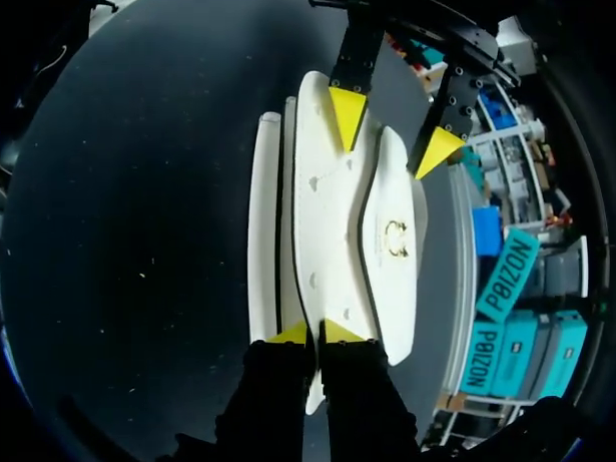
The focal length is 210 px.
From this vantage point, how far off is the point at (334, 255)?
11.7 cm
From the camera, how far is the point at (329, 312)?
10.9 cm
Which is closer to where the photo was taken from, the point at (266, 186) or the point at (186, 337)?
the point at (186, 337)
